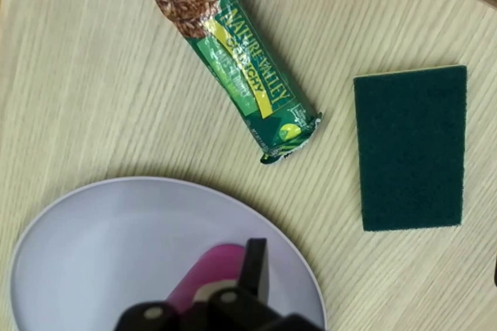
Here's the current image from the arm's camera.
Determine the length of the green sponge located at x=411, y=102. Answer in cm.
about 10.7 centimetres
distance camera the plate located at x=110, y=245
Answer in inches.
about 13.5 inches
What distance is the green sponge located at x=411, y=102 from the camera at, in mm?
about 274 millimetres
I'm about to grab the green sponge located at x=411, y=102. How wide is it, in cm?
about 6.8 centimetres
